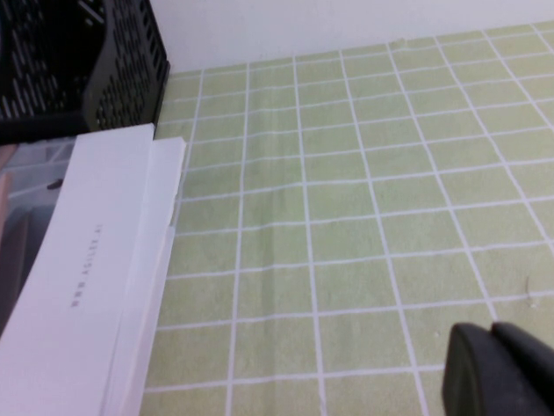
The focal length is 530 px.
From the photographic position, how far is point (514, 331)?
108 millimetres

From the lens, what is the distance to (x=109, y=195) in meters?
0.26

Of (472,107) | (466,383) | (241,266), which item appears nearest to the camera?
(466,383)

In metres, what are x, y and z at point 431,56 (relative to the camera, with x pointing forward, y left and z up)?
(0.498, -0.143, 0.140)

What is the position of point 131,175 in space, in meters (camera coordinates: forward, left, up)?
(0.270, 0.074, 0.017)

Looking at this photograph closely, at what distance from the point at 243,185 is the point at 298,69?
0.17m

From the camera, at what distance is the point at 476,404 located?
83 mm

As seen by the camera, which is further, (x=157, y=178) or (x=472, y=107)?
(x=472, y=107)

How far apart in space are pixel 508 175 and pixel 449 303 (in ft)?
0.40

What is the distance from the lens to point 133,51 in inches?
16.52

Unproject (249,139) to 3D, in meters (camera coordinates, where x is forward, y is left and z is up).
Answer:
(0.435, 0.022, 0.056)

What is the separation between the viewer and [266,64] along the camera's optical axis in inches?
20.70

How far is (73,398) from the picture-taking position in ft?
0.61

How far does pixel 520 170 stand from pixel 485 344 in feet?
1.00

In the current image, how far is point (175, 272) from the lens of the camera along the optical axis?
1.098ft

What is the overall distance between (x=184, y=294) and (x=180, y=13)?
0.31 meters

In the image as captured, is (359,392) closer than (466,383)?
No

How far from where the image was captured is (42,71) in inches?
17.90

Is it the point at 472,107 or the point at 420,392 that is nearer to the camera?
the point at 420,392

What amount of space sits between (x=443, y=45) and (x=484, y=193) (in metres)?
0.21

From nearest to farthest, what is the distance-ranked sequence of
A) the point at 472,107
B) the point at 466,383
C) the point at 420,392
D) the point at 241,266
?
the point at 466,383 → the point at 420,392 → the point at 241,266 → the point at 472,107

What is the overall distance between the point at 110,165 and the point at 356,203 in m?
0.17

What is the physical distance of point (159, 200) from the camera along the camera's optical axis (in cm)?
25.7
